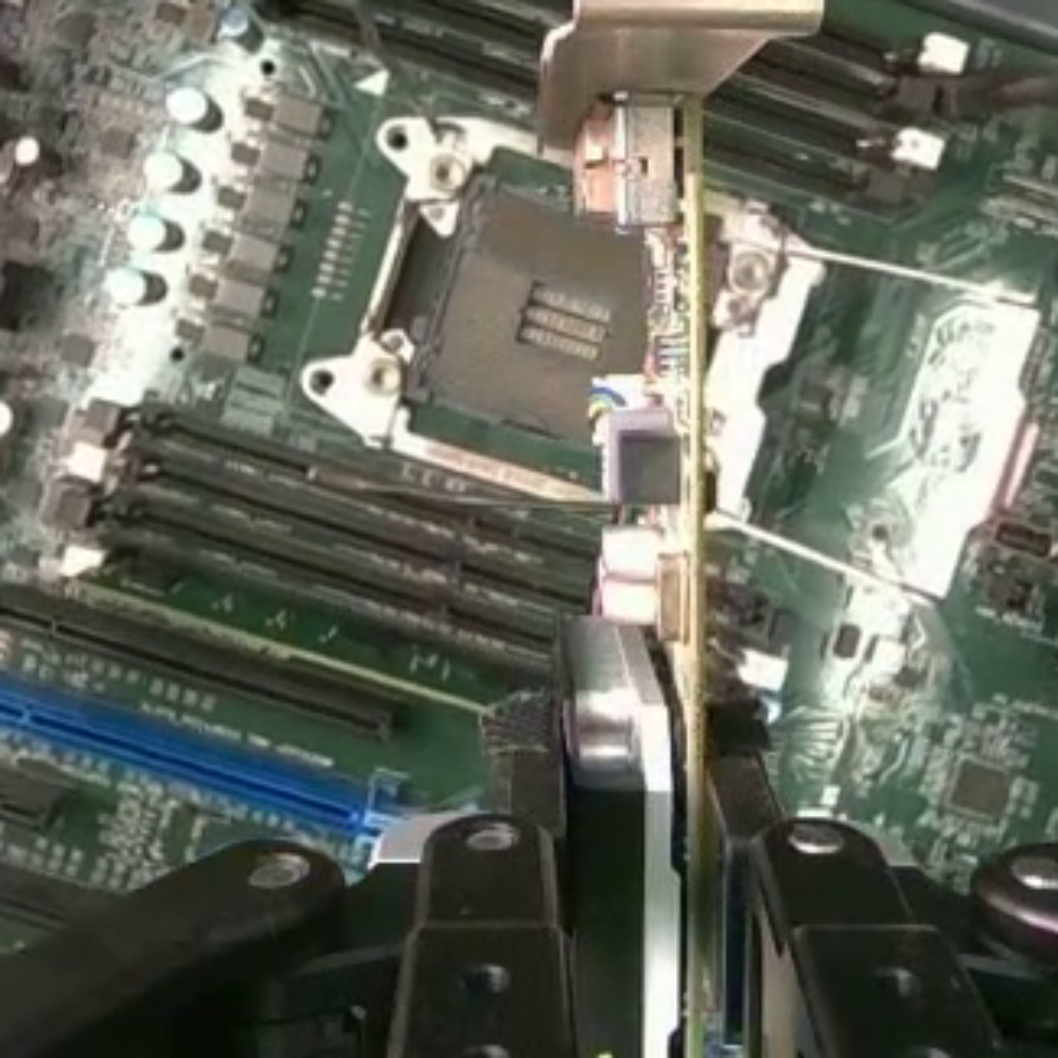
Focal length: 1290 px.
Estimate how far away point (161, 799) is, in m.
0.28
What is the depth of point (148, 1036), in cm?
8.5
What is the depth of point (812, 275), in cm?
27.1
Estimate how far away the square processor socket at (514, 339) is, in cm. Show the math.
Actual size ≈ 4.9 cm
Opposite edges: (494, 419), (549, 204)
Size in pixels = √((549 - 494)² + (419 - 204)²) = 222 px
Depth = focal length · actual size / size in pixels = 1290 · 4.9 / 222 = 28.5 cm
